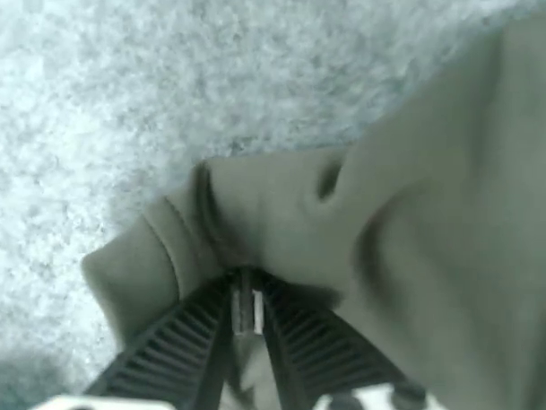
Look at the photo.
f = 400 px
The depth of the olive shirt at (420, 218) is 10.7 cm.
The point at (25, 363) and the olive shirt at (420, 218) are 13.4 cm apart.
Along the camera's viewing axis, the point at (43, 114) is 11.0 cm out.
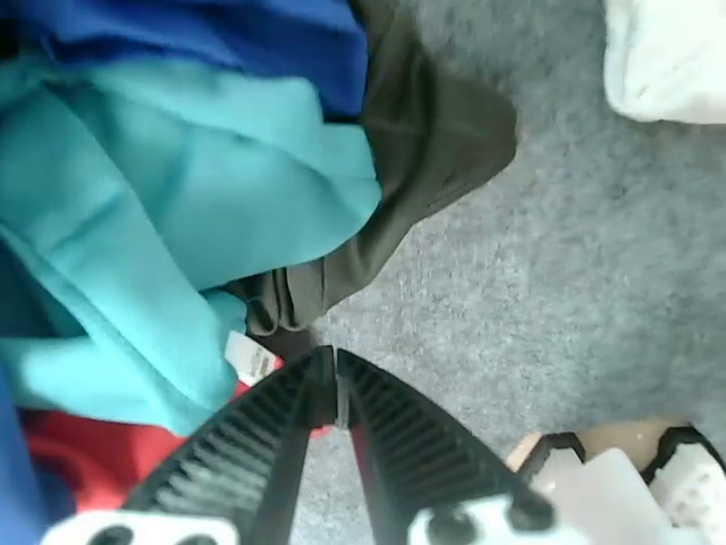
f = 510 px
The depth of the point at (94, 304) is 9.7 cm.
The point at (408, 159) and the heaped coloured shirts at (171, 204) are 8.5 cm apart.
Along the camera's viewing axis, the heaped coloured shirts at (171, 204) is 11.8 cm out.
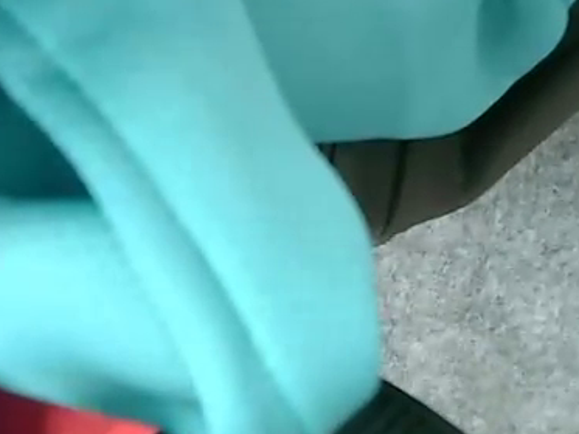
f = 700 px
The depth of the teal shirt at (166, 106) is 5.7 cm.
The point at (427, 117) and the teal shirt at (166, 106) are 5.9 cm apart.
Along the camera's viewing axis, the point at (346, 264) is 6.0 cm out.
